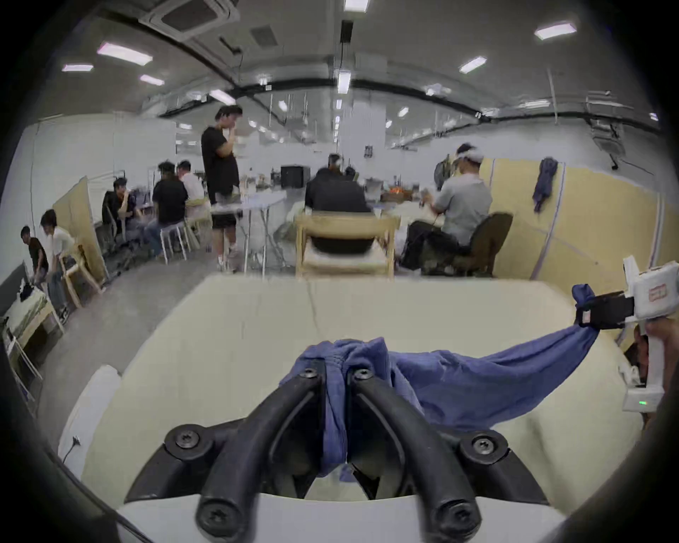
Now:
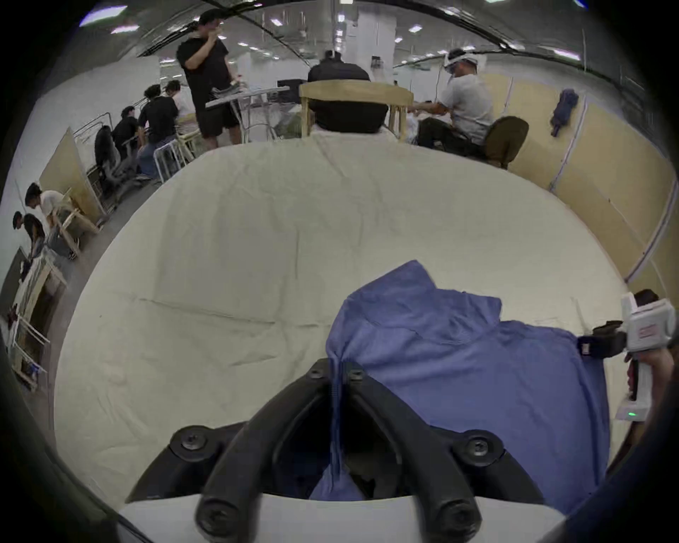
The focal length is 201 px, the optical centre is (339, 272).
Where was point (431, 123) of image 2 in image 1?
[420, 227]
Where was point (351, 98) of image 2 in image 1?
[341, 231]
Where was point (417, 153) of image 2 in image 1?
[403, 294]
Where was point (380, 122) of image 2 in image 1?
[369, 243]
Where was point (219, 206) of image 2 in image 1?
[223, 381]
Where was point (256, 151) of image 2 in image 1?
[252, 296]
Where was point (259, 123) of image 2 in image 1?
[258, 229]
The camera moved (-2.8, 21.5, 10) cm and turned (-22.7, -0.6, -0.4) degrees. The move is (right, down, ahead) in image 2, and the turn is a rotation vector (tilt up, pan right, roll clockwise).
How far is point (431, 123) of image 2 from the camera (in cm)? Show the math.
Match in image 1: (420, 227)
Lens distortion: too large to triangulate
Depth by eye ≈ 121.3 cm
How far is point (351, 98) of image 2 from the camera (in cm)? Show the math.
Match in image 1: (341, 231)
Lens distortion: too large to triangulate
Depth by eye ≈ 60.6 cm
